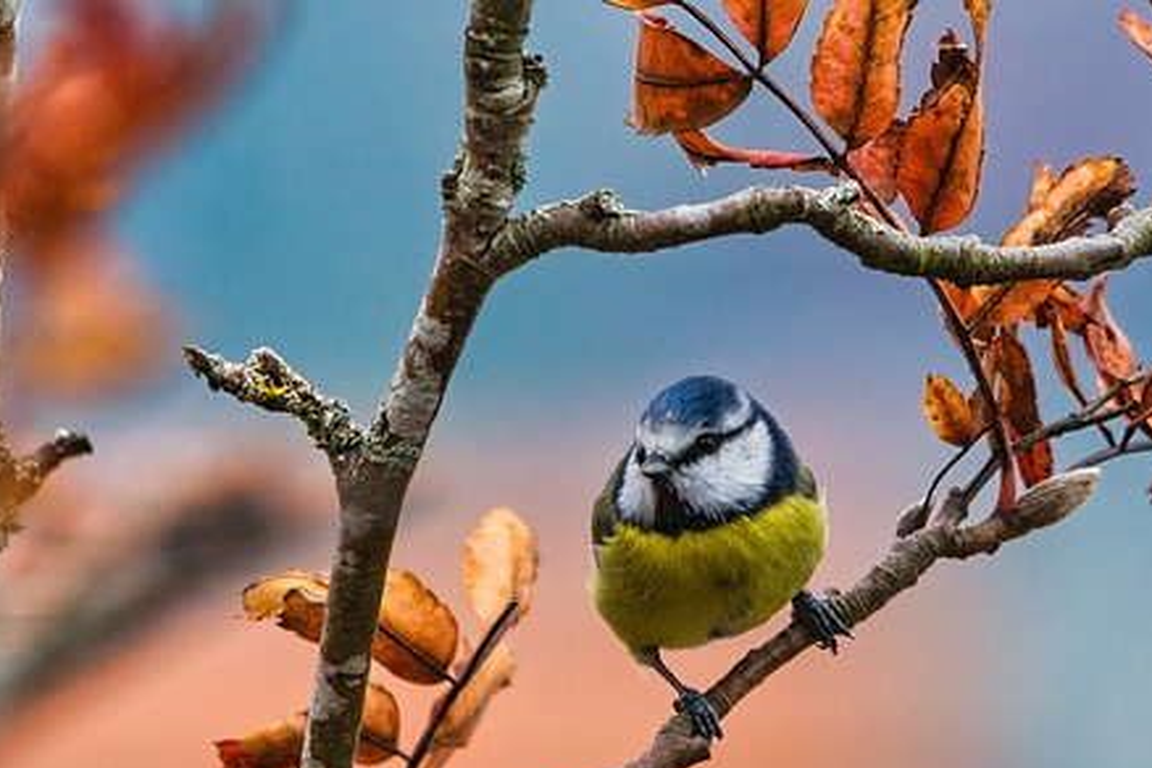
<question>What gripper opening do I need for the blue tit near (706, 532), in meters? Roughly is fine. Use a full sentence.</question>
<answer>The blue tit near (706, 532) is approximately 0.06 m in width.</answer>
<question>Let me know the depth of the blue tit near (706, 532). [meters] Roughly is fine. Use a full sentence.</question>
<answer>The blue tit near (706, 532) sits 0.80 m from the camera.</answer>
